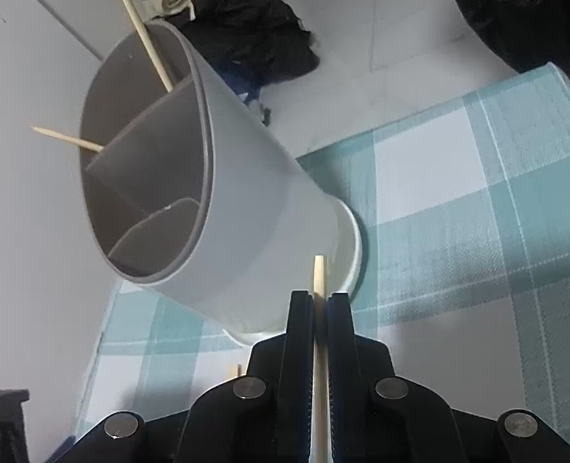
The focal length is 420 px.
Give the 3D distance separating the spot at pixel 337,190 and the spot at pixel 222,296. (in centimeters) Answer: 13.4
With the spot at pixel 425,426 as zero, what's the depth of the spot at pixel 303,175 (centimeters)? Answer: 16.0
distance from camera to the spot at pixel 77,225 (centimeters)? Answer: 109.9
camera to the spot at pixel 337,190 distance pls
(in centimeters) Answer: 30.0
